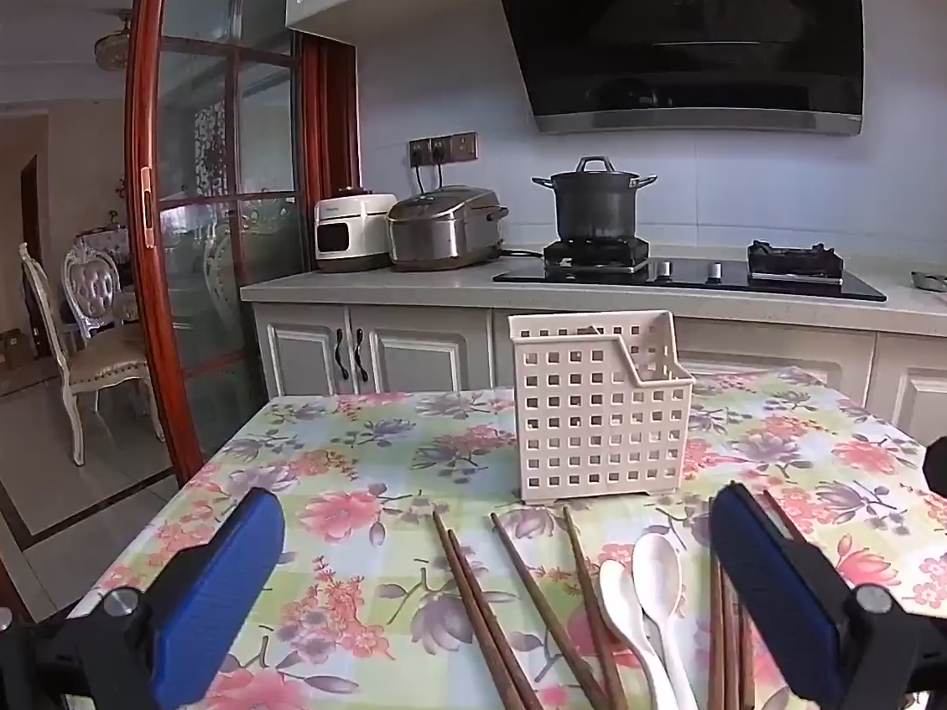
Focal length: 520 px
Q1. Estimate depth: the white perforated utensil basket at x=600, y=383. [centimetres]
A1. Its depth is about 39.9cm.

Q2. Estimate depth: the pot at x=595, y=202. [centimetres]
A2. Its depth is about 111.3cm.

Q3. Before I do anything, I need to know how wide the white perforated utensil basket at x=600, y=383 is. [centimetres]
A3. Probably around 14.4cm.

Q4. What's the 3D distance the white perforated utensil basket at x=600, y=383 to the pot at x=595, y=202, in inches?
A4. It comes to 31.8in.

